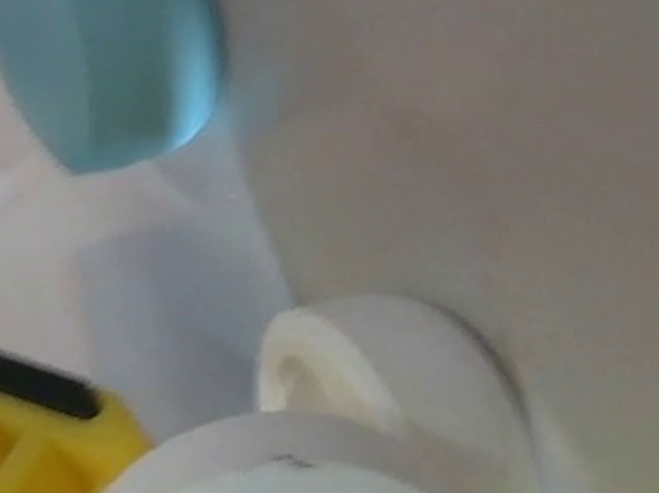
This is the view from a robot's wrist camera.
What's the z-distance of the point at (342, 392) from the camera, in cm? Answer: 10.1
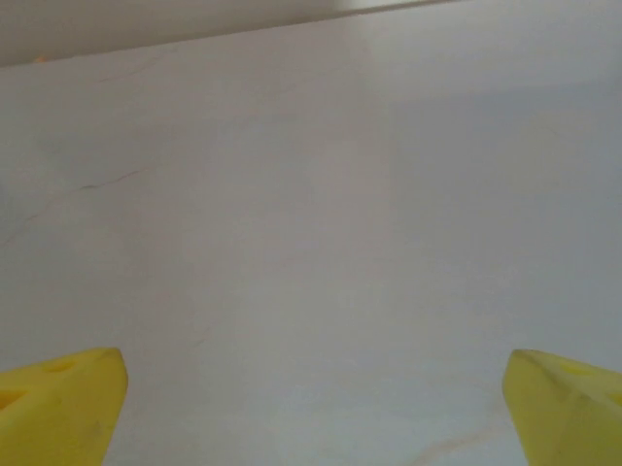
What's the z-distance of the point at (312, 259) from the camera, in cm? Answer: 20.0
